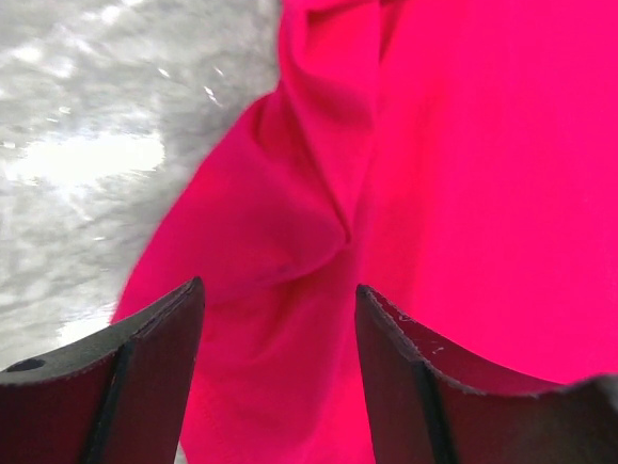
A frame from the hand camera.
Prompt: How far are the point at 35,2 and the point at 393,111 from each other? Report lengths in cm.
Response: 15.2 cm

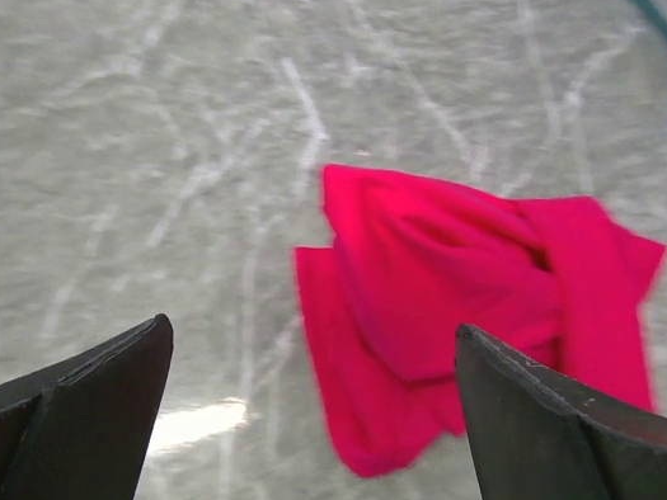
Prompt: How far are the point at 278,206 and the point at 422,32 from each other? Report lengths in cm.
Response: 25.6 cm

